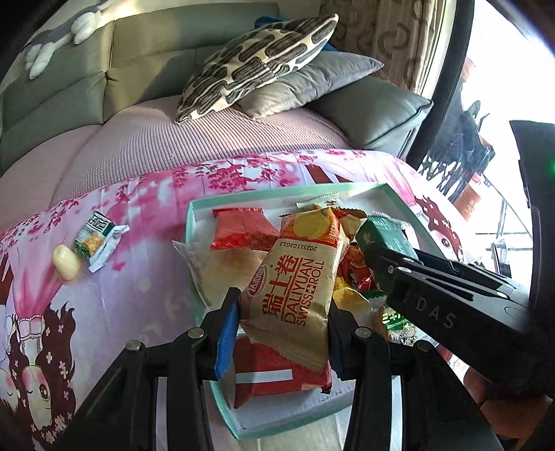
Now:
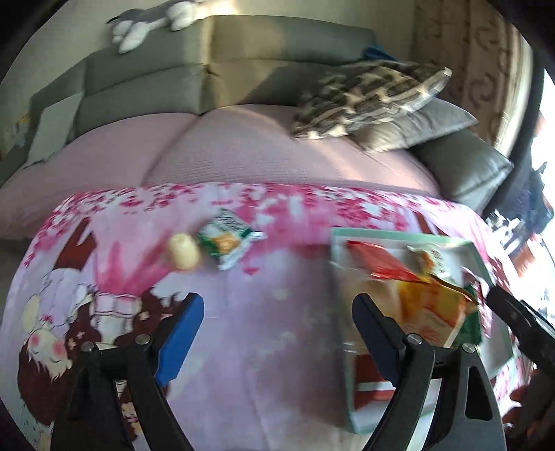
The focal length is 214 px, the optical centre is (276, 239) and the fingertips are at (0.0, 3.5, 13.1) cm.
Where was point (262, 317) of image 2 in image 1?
[128, 312]
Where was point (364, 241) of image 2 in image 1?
[236, 207]
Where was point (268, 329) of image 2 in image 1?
[134, 324]
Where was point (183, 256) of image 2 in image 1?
[64, 267]
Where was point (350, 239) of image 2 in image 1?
[215, 209]
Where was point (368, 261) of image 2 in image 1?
[225, 229]
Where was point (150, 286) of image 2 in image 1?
[49, 302]
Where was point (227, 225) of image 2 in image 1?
[95, 226]
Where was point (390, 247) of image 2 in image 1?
[271, 207]
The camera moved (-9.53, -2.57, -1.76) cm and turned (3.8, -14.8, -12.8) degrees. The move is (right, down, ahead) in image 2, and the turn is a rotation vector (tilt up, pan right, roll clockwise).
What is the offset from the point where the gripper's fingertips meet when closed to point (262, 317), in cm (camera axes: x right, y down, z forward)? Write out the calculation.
Match in image 1: (128, 312)
Lens distortion: too large to triangulate
Depth ≈ 20.6 cm
Right of the camera ≈ -1.4 cm
Down from the camera ≈ 8.0 cm
From the fingertips = (right, down, depth) - fingertips = (-1.4, 8.0, 20.6) - (0.0, 3.5, 13.1) = (-1.4, 4.5, 7.5) cm
Would closing now pinch that exact spot? no
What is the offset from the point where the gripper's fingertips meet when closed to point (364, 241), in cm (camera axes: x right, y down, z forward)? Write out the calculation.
Match in image 1: (236, 207)
Lens distortion: too large to triangulate
Depth ≈ 26.8 cm
Right of the camera ≈ 11.7 cm
Down from the camera ≈ 0.3 cm
From the fingertips = (right, down, depth) - fingertips = (11.7, 0.3, 26.8) - (0.0, 3.5, 13.1) = (11.7, -3.2, 13.7) cm
Would closing now pinch that exact spot? no
